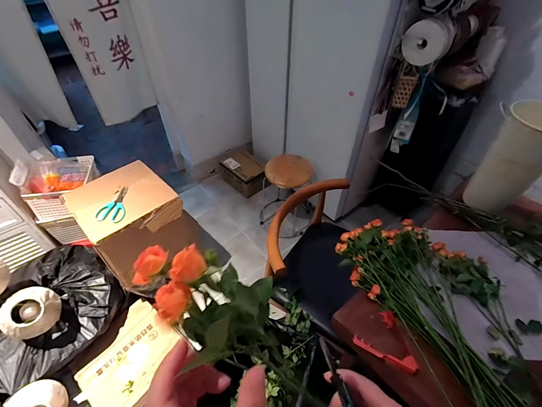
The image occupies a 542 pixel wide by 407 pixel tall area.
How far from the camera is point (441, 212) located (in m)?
1.015

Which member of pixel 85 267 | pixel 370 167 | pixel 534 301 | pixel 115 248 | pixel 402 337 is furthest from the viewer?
pixel 370 167

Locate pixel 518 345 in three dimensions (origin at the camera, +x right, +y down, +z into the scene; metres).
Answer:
(0.605, 0.346, 0.676)

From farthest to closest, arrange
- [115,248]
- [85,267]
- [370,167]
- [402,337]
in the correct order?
[370,167] → [85,267] → [115,248] → [402,337]

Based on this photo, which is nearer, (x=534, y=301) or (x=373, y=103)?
(x=534, y=301)

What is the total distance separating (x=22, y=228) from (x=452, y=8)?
2006 millimetres

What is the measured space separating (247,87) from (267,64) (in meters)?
0.276

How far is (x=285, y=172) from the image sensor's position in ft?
5.220

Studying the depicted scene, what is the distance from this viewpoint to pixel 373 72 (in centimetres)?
122.6

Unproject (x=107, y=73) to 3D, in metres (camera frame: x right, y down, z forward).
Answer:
(-0.916, -0.724, 1.546)

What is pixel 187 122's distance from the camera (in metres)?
1.957

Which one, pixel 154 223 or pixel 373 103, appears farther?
pixel 373 103

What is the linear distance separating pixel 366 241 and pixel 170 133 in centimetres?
176.4

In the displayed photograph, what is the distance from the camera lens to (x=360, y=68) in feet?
4.149

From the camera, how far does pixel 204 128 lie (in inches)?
79.81

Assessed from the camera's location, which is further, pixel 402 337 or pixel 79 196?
pixel 79 196

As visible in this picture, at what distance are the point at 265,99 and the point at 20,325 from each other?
1.659 meters

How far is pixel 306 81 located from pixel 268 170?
548 mm

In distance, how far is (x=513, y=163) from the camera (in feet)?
2.512

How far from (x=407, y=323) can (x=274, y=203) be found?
53.79 inches

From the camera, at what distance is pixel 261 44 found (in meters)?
1.652

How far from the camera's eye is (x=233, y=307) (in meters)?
0.208

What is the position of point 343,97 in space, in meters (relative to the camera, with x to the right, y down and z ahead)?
(0.378, -0.550, 1.441)
